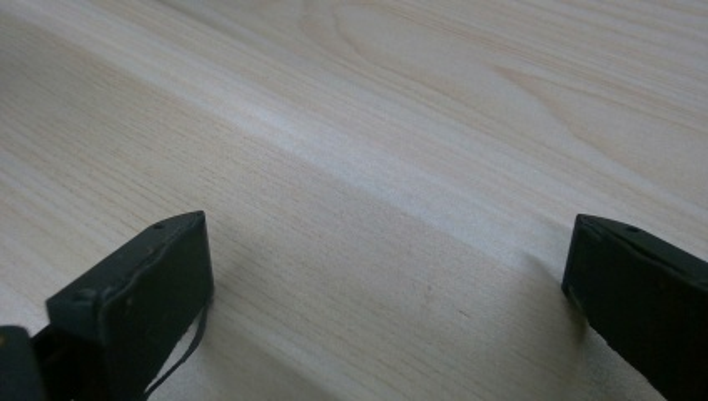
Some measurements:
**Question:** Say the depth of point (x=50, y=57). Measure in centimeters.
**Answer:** 13.7 cm

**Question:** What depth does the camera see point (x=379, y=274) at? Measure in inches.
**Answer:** 3.9 in

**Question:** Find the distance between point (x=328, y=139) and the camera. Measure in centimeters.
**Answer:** 12.0 cm

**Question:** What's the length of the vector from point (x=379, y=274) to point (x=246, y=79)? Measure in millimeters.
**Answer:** 86 mm

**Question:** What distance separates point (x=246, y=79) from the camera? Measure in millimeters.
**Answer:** 132 mm

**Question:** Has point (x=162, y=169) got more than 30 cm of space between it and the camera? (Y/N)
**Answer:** N

